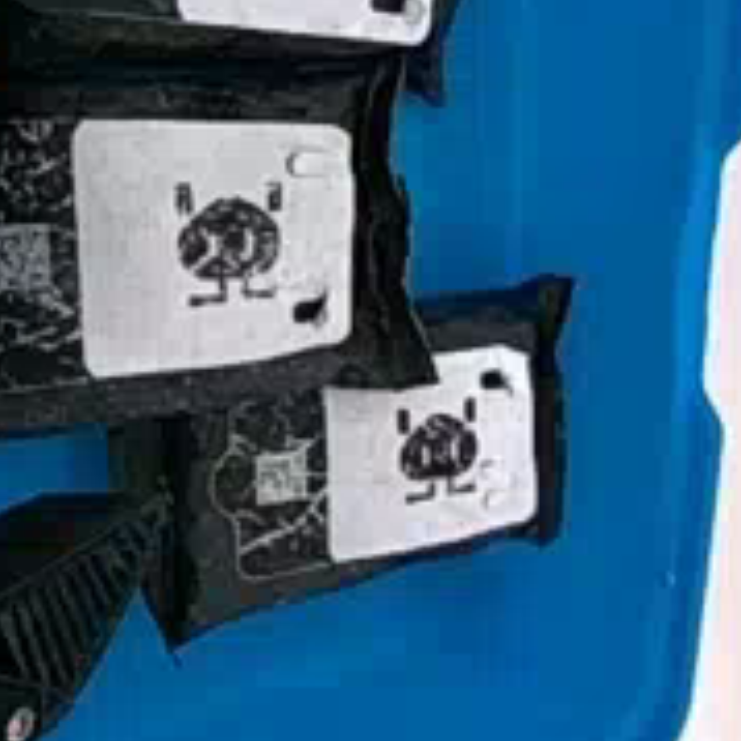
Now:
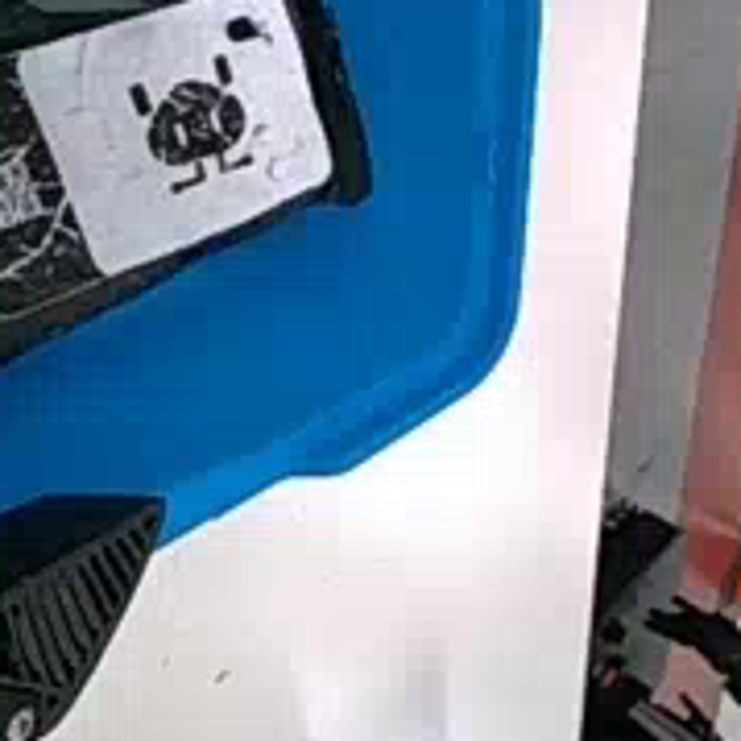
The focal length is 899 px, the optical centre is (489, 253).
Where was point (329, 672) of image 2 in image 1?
out of view
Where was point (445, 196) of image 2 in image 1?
[626, 592]
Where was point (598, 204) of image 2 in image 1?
out of view
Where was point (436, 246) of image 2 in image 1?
[616, 636]
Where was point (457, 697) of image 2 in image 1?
out of view
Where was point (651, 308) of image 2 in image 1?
out of view
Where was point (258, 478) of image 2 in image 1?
out of view
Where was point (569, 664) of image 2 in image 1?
out of view
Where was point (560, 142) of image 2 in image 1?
out of view
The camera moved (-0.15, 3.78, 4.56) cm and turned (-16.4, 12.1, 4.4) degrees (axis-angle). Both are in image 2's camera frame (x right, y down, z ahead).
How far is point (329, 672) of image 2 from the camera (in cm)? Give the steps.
Same point in image 1: out of view, so can't triangulate
Depth: about 40.1 cm
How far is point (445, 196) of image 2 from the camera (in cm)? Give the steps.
Same point in image 1: (626, 592)
Lens distortion: small
With the camera's turn undone = (626, 592) rotated by (16.4, -12.1, -4.4) degrees = (446, 314)
Disparity in y = 314 - 196 = 118 px
Pixels from centre = 314 - 253 = 61 px
Depth = (focal length * move down - pixels from centre * move ahead) / disparity = (899 * 3.78 - 61 * 4.56) / 118 = (3398.22 - 278.16) / 118 = 3120.06 / 118 = 26.4 cm
